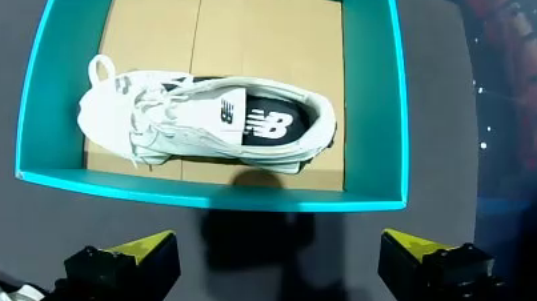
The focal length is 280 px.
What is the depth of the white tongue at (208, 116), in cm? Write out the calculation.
True span ≈ 6.4 cm
Edges: (176, 116), (244, 116)
Span in pixels = 244 − 176 = 68 px
Distance from the camera = focal length × true span / span in pixels = 280 × 6.4 / 68 = 26.4 cm
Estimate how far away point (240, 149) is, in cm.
24.9
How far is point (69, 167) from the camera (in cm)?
27.8
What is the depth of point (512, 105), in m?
0.457
